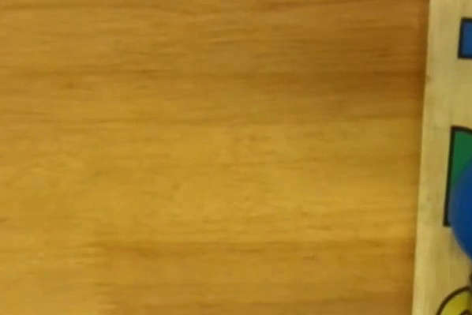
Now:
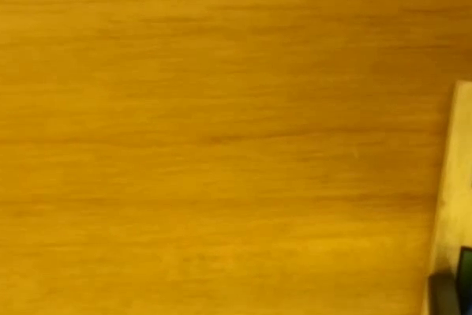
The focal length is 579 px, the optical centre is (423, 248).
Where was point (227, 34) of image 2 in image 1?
out of view
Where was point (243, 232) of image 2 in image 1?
[296, 110]
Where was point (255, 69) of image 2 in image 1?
out of view
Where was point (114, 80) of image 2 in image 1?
out of view
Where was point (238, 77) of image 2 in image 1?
out of view
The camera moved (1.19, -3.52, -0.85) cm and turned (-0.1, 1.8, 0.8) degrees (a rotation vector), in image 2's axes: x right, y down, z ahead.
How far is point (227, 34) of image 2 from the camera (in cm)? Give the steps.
In image 1: out of view, so can't triangulate
Depth by eye ≈ 15.9 cm
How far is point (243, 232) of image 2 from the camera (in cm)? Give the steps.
In image 1: (296, 110)
Lens distortion: small
Without the rotation = (296, 110) rotated by (0.1, -1.8, -0.8) degrees = (275, 110)
Disparity in y = 110 − 232 = -122 px
Pixels from centre = 110 − 248 = -138 px
Depth = (focal length × move down − pixels from centre × move ahead) ÷ disparity = (579 × (-3.52) − (-138) × (-0.85)) ÷ (-122) = (-2038.08 − 117.3) ÷ (-122) = -2155.38 ÷ (-122) = 17.7 cm
